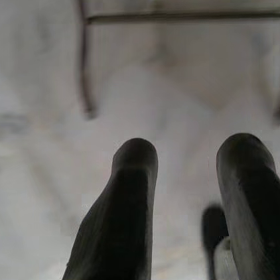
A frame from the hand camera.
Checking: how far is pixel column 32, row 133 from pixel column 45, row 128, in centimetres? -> 3.8
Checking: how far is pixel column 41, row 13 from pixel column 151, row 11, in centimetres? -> 34.7
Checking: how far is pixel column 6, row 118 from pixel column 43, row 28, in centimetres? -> 29.1
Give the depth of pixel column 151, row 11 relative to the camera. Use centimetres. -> 72.5
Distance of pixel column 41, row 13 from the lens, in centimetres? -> 83.6
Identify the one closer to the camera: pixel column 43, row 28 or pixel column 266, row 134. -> pixel column 266, row 134
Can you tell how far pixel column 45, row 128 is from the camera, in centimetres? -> 71.3
